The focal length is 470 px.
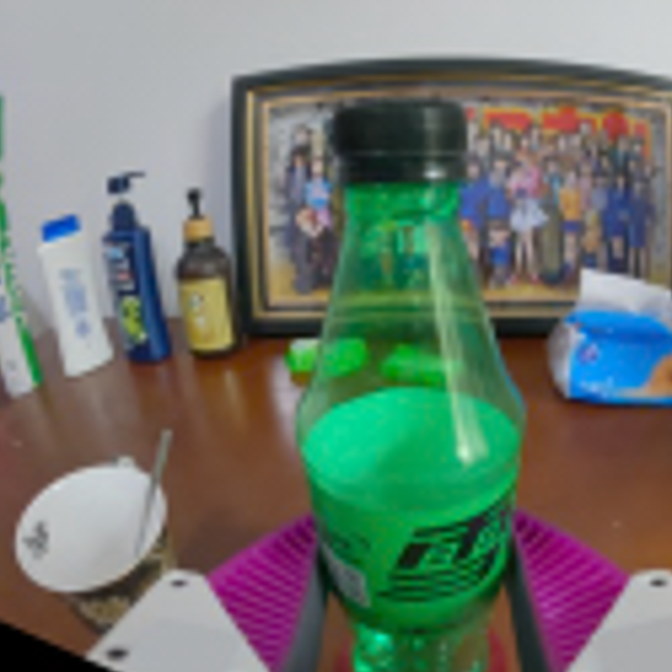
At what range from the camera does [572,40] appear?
501 millimetres

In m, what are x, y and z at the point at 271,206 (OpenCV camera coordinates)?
(-0.088, -0.167, 0.598)

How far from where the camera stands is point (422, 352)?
10.2 centimetres

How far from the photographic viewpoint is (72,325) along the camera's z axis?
55.9cm

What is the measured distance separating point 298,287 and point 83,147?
0.481 m

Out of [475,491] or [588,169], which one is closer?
[475,491]

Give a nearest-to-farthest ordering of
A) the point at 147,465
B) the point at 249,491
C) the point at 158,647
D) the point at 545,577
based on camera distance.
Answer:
the point at 158,647 → the point at 545,577 → the point at 249,491 → the point at 147,465

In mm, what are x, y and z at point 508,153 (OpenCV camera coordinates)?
(204, -227, 520)

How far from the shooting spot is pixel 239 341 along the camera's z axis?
60.4 centimetres

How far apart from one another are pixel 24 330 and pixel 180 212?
305 millimetres

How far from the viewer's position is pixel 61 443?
0.429 metres

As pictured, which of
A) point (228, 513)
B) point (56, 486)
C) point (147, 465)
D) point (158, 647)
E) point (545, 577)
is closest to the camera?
point (158, 647)

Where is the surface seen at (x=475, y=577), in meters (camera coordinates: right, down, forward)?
(0.037, 0.069, 0.116)

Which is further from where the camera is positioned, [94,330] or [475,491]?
[94,330]

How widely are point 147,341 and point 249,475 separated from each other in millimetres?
294

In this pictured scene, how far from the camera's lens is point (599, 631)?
7.1 cm

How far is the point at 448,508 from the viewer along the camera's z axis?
101 mm

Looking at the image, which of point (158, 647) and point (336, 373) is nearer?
point (158, 647)

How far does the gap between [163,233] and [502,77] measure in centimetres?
54.7

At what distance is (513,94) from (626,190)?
0.192 m

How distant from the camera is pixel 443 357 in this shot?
0.334ft

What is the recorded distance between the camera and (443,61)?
1.602 ft

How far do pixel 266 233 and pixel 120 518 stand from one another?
439mm
